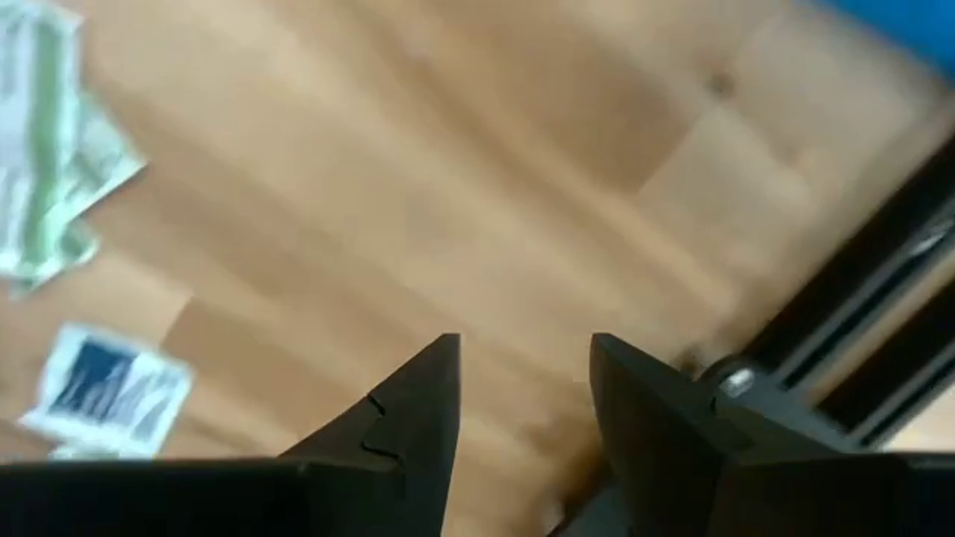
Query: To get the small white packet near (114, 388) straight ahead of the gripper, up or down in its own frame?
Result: Down.
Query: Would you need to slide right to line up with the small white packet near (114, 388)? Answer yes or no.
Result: No.
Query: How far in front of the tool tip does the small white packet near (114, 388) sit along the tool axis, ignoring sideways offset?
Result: Approx. 6.2 centimeters.
